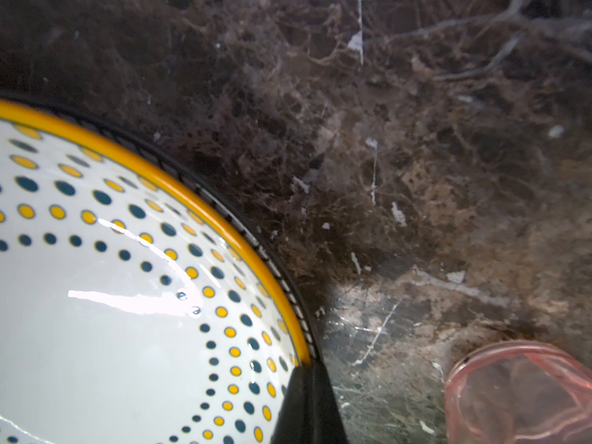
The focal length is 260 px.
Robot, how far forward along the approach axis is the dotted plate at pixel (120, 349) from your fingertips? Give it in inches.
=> 1.2 in
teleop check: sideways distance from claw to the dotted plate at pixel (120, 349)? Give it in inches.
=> Left: 3.7 in
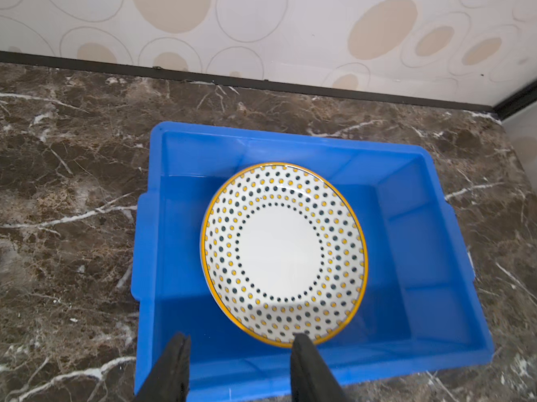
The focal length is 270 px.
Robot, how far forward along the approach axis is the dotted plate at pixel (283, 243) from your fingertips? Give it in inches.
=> 8.8 in
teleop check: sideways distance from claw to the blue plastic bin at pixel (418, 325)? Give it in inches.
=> Right: 9.6 in
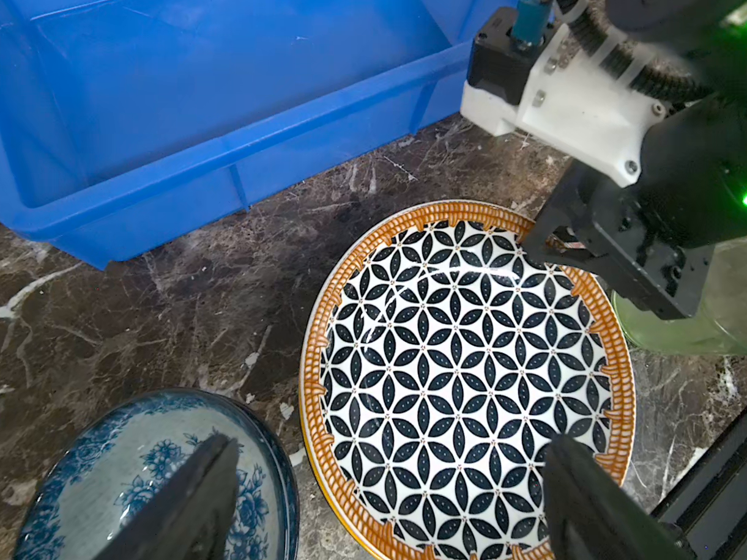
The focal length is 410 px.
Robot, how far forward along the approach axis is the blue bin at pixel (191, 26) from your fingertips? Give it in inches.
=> 13.2 in
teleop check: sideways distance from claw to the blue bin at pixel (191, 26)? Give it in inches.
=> Left: 6.5 in
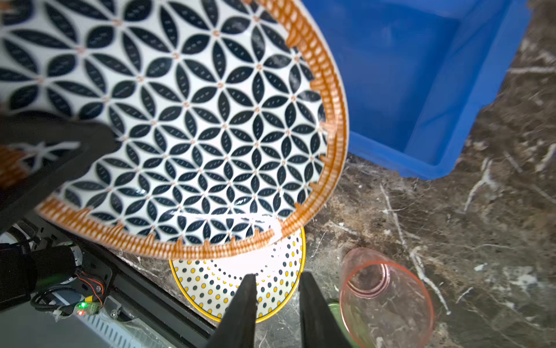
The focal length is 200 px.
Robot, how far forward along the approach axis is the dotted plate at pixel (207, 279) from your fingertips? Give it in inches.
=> 5.3 in
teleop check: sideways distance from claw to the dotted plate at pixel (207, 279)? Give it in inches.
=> Left: 4.2 in
